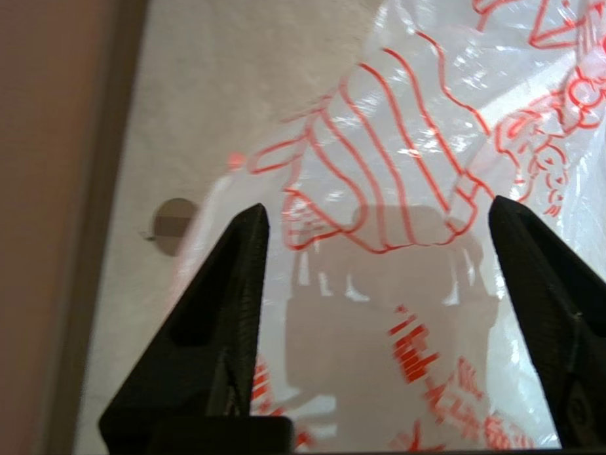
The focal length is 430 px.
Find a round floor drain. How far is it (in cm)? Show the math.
Position in the image: (175, 212)
Edges: (159, 248), (182, 198)
Size in pixels = sqrt((182 - 159)^2 + (248 - 198)^2) = 55 px
Actual size ≈ 5.4 cm
Depth = focal length * actual size / size in pixels = 430 * 5.4 / 55 = 42.2 cm
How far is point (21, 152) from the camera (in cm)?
37.0
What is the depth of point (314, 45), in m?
0.387
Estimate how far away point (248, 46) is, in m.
0.401
